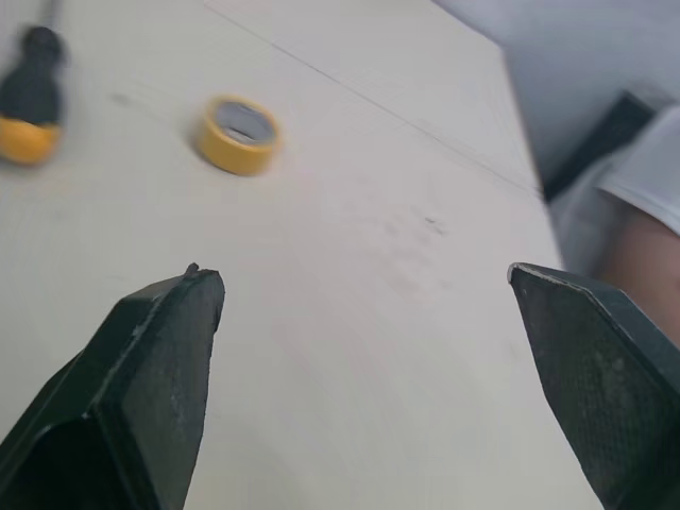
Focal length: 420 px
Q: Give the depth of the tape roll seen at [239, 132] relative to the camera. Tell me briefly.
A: It's roughly 225 millimetres from the lens.
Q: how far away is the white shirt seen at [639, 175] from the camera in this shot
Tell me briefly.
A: Its depth is about 493 millimetres.
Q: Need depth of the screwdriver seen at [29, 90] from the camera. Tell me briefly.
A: Maybe 176 millimetres.
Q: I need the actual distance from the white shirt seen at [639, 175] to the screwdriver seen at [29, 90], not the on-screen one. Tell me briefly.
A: Close to 587 millimetres.
